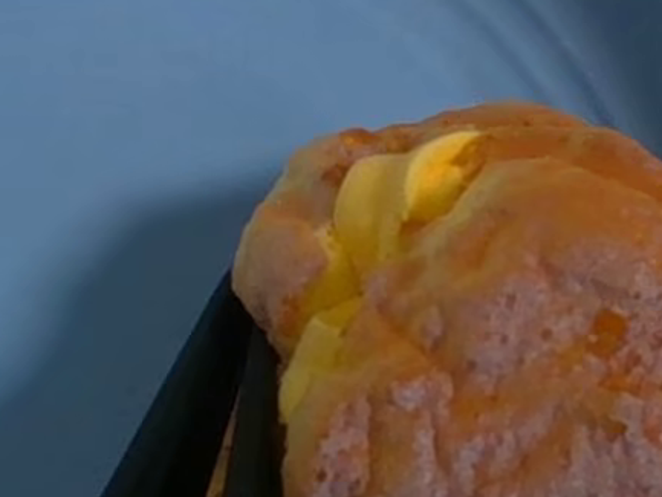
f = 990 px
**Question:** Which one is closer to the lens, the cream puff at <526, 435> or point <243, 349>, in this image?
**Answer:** cream puff at <526, 435>

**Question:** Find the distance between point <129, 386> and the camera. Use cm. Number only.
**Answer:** 14.8

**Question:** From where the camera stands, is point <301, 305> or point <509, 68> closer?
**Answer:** point <301, 305>

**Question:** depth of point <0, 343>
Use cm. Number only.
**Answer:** 14.6

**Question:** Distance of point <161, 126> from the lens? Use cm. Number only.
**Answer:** 15.5

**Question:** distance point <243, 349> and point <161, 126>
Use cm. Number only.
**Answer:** 4.8

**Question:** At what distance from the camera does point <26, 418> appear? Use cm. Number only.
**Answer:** 14.5

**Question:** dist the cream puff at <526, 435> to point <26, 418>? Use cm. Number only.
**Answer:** 8.4

